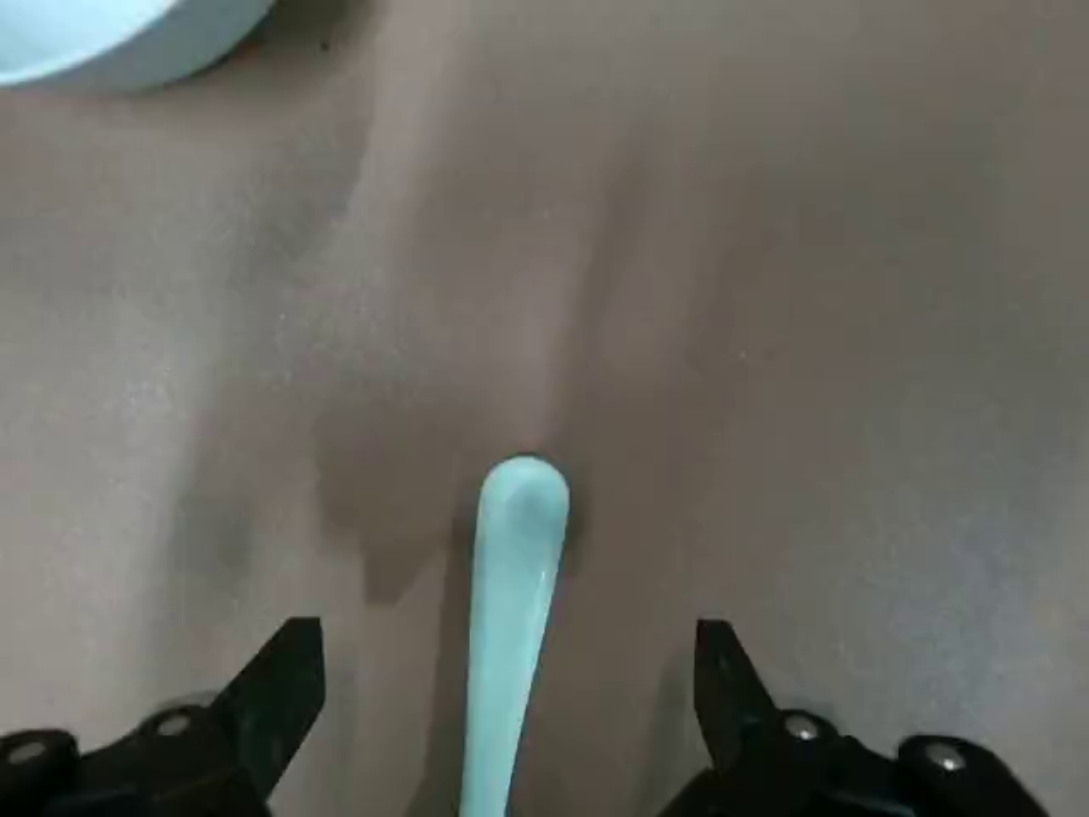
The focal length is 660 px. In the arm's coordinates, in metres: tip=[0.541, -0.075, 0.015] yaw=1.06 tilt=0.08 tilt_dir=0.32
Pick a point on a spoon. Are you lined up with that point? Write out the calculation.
Spoon: at (513, 588)
Where the gripper would land: (513, 609)
Offset right in the picture ≈ 0.000 m
Offset up in the picture ≈ 0.006 m
Picture right, in the arm's axes = (cos(yaw), sin(yaw)) = (cos(1.06), sin(1.06)) = (0.489, 0.872)
Picture up, in the arm's axes = (-sin(yaw), cos(yaw)) = (-0.872, 0.489)
Move = offset right · picture right + offset up · picture up = 0.000 · (0.489, 0.872) + 0.006 · (-0.872, 0.489) = (-0.005, 0.003) m
Goal = tip + move = (0.541, -0.075) + (-0.005, 0.003) = (0.536, -0.072) m
Distance to move = √((-0.005)² + 0.003²) = 0.006 m
Lined up (within 0.02 m)? 0.006 < 0.02, so yes
